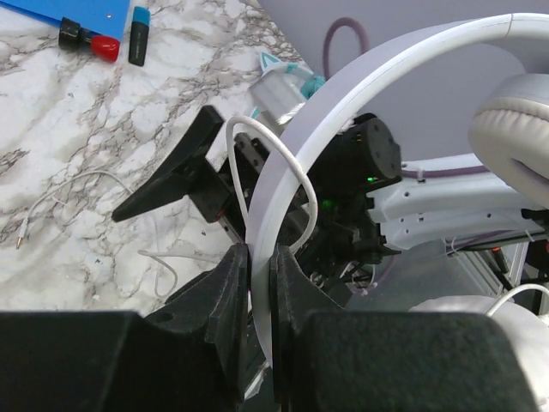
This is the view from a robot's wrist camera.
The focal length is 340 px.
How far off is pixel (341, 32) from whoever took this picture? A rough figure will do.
697 mm
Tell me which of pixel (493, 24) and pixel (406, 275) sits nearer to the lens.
pixel (493, 24)
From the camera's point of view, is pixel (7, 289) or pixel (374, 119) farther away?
pixel (7, 289)
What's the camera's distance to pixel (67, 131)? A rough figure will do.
467 mm
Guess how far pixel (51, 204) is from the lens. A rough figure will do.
434 mm
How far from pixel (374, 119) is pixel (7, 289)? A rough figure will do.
449 mm
